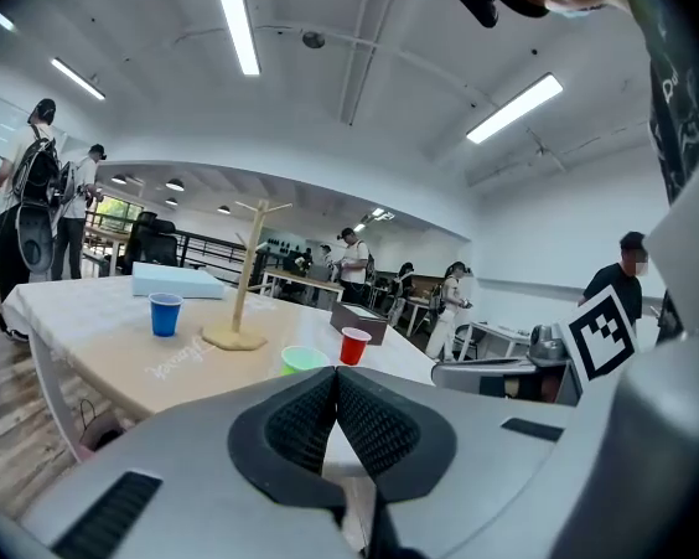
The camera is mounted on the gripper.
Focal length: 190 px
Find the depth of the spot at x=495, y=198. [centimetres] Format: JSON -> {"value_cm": 326.3}
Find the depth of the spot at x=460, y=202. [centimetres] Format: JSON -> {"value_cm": 345.1}
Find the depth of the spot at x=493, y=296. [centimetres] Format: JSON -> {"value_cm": 311.3}
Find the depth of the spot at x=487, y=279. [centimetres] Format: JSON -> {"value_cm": 328.3}
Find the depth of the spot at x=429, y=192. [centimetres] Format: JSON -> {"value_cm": 328.8}
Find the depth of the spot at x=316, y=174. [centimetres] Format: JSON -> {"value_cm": 285.1}
